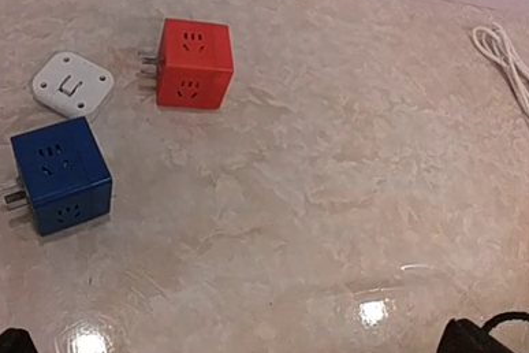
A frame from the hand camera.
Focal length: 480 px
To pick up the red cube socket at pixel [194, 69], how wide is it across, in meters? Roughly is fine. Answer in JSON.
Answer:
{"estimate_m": 0.06}
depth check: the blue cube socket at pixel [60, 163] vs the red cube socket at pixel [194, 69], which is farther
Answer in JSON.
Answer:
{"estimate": "red cube socket"}
